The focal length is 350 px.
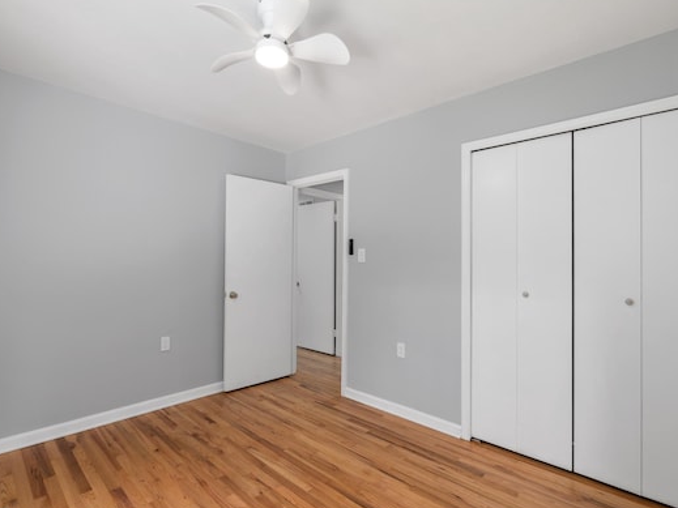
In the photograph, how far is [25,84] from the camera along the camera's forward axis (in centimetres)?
239

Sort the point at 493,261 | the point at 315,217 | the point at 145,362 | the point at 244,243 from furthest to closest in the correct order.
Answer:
the point at 315,217, the point at 244,243, the point at 145,362, the point at 493,261

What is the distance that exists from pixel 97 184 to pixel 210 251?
1045 millimetres

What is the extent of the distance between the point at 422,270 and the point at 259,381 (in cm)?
203

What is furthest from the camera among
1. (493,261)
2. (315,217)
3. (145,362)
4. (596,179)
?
(315,217)

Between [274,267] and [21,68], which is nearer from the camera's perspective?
[21,68]

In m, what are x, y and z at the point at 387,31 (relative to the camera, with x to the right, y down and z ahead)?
(0.25, -1.17, 1.89)

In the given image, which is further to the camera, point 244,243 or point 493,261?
point 244,243

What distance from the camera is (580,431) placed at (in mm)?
2076

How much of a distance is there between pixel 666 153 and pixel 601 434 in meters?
1.56

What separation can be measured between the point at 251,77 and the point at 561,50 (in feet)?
6.14

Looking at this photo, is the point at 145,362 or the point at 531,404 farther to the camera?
the point at 145,362

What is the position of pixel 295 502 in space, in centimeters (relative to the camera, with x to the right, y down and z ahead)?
(-23, 130, 182)

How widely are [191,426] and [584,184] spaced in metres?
3.13

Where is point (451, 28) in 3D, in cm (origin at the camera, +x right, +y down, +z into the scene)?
(58, -116, 186)

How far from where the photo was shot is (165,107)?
2.87 meters

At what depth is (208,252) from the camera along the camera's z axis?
3.35 metres

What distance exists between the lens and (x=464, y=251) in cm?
254

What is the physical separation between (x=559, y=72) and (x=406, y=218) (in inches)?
52.9

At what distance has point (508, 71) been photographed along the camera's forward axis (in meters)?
2.28

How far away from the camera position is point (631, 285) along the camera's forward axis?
1940 millimetres

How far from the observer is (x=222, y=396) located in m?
3.27

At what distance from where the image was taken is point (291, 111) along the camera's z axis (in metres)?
2.91
